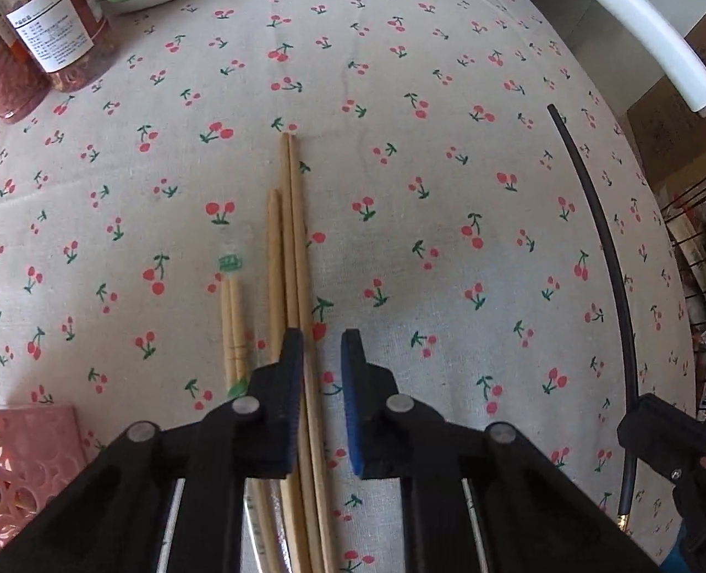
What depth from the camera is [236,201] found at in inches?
5.64

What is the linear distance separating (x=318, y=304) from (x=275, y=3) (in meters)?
0.207

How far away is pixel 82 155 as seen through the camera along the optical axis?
13.3cm

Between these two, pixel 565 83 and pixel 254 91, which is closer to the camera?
pixel 254 91

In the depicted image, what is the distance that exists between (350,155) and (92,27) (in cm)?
18.3

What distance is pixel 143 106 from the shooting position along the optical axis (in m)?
0.143

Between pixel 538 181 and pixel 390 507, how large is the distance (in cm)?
18.4

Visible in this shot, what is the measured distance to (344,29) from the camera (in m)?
0.170

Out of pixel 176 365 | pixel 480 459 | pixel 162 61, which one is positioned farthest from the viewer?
pixel 162 61

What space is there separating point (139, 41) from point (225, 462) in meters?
0.249

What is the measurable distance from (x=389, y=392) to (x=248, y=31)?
21.4 cm

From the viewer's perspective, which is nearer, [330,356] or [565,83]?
[330,356]

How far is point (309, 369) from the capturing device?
0.434 feet

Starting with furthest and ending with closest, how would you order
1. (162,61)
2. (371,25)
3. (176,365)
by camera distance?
(371,25) → (162,61) → (176,365)

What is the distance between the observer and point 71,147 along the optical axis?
133 mm

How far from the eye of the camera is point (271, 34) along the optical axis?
162 millimetres

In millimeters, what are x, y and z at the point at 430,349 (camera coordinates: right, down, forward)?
(33, 27, 143)

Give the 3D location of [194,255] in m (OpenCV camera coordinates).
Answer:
(-0.069, -0.013, 0.136)

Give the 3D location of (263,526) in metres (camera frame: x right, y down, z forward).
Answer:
(-0.034, 0.104, 0.114)

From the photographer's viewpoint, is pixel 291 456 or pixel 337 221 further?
pixel 337 221

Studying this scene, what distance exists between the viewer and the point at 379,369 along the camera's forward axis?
10.0 cm

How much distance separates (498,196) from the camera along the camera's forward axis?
6.37 inches

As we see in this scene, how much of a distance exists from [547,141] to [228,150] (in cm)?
19.0
